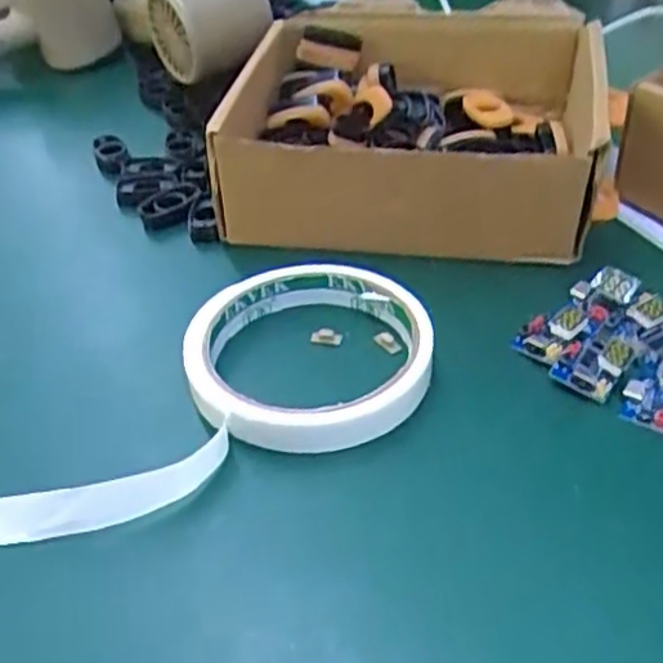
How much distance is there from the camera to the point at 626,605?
0.241 meters

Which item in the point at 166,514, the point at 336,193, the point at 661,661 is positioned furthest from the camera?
the point at 336,193

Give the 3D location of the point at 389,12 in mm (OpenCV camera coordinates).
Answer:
(30, -166, 437)

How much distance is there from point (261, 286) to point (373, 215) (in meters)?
0.059

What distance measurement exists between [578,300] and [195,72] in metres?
0.266

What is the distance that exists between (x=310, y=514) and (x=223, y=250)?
0.512 ft

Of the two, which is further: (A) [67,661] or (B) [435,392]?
(B) [435,392]

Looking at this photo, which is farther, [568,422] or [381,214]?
[381,214]

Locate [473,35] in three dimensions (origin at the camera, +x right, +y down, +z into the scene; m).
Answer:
(0.074, -0.155, 0.440)

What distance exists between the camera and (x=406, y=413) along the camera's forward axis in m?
0.292

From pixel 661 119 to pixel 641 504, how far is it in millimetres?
176

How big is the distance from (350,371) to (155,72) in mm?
264

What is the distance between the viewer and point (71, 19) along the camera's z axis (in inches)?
21.02

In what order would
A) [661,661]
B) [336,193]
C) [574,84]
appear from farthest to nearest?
[574,84]
[336,193]
[661,661]

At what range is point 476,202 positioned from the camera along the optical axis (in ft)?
1.173

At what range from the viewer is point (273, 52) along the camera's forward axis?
424 millimetres

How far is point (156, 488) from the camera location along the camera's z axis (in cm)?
26.2

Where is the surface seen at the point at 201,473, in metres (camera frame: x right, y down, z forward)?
(-0.043, 0.047, 0.273)

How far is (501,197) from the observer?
357 millimetres

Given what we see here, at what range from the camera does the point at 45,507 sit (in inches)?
10.18

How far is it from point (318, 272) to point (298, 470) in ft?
0.299

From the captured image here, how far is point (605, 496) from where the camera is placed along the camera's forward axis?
0.271 m

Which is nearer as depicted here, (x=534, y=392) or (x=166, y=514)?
(x=166, y=514)
